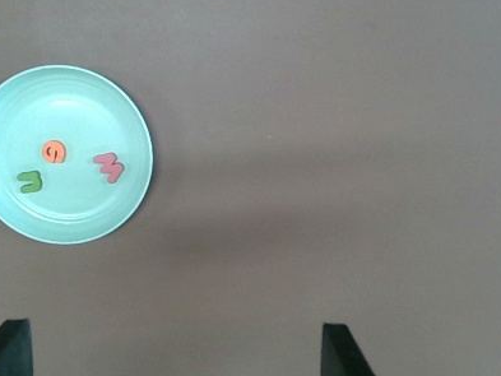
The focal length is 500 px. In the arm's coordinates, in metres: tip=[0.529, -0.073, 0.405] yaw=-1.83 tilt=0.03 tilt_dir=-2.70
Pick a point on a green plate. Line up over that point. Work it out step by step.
Green plate: pixel (77, 107)
Spot straight below the gripper: (192, 155)
Error right in the picture ~ -0.128 m
Error up in the picture ~ 0.056 m
Picture right, in the arm's axes = (cos(yaw), sin(yaw)) = (cos(-1.83), sin(-1.83)) = (-0.256, -0.967)
Picture up, in the arm's axes = (-sin(yaw), cos(yaw)) = (0.967, -0.256)
Move = error right * picture right + error up * picture up = -0.128 * (-0.256, -0.967) + 0.056 * (0.967, -0.256) = (0.087, 0.109) m
Goal = tip + move = (0.529, -0.073) + (0.087, 0.109) = (0.616, 0.036) m
Length of the move = sqrt(0.087**2 + 0.109**2) = 0.139 m
Lined up already (within 0.02 m)? 0.139 >= 0.02, so no
